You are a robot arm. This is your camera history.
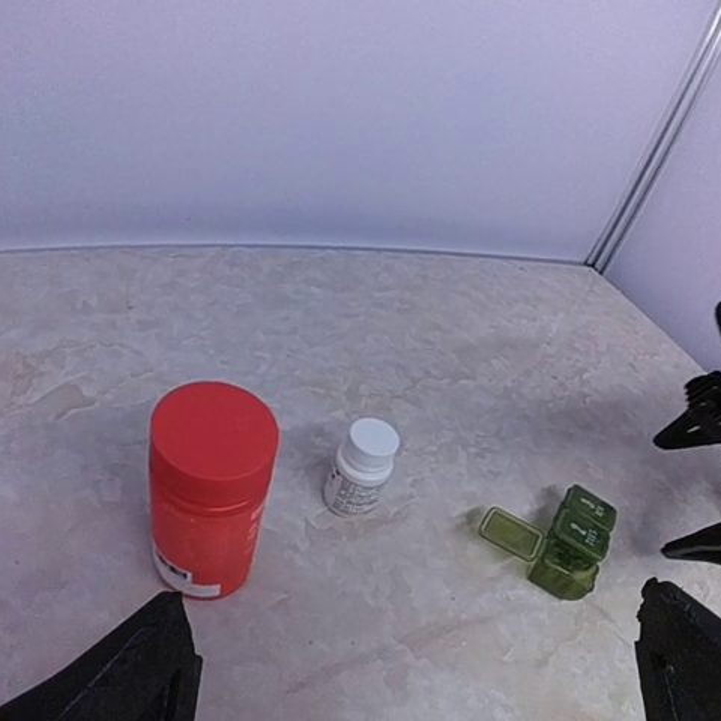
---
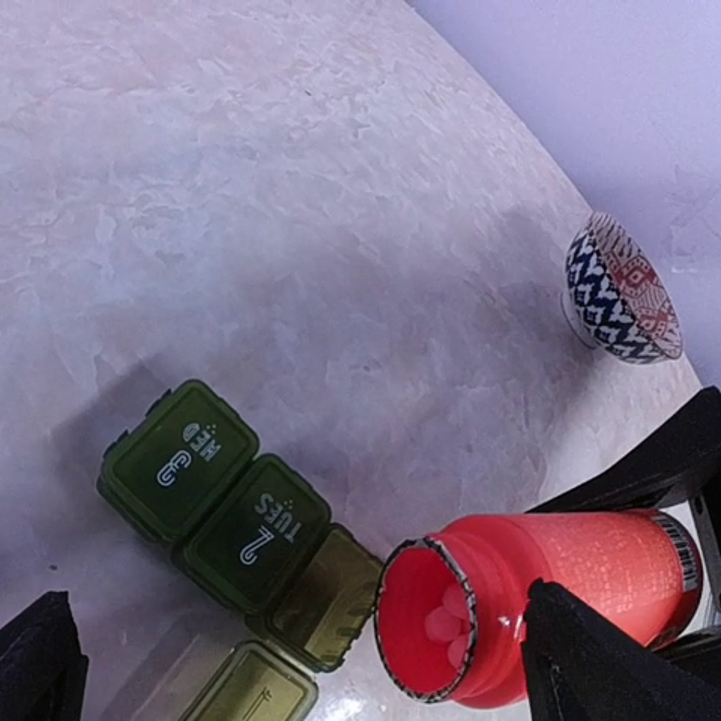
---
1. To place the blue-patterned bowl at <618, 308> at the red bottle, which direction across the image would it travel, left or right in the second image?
left
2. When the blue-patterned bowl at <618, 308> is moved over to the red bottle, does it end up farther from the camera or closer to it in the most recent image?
closer
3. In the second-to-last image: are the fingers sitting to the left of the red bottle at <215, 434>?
Nope.
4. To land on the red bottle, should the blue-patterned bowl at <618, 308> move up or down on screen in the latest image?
down
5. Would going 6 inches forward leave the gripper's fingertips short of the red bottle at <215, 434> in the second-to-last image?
Nope.
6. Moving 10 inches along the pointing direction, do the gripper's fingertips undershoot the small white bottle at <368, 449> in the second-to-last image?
Nope.
